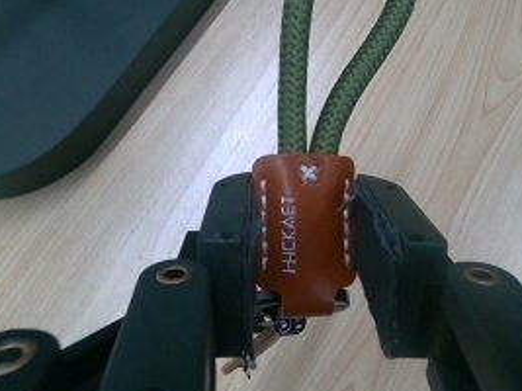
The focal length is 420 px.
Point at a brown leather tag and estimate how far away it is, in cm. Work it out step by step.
Location: (302, 182)
Endpoints: (302, 154), (305, 315)
Apparent size = sqrt((305 - 302)^2 + (315 - 154)^2) = 161 px
Real size: about 3.5 cm
Depth = focal length * real size / apparent size = 420 * 3.5 / 161 = 9.1 cm
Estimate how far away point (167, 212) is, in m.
0.236
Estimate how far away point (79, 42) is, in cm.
25.7
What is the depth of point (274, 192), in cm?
9.0
